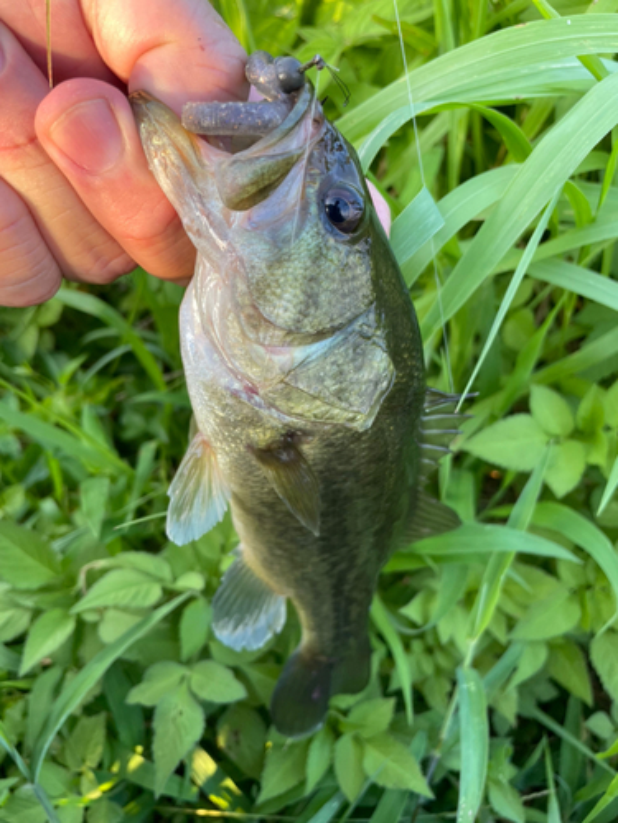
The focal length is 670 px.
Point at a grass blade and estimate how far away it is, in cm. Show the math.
Position in the image: (513, 290)
Opposite edges: (460, 404), (559, 190)
Span in pixels = √((559 - 460)² + (404 - 190)²) = 236 px
True span ≈ 6.0 cm
Depth = focal length × true span / span in pixels = 670 × 6.0 / 236 = 17.0 cm
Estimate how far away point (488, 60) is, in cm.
18.1
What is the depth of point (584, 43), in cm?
17.2
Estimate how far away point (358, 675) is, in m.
0.233
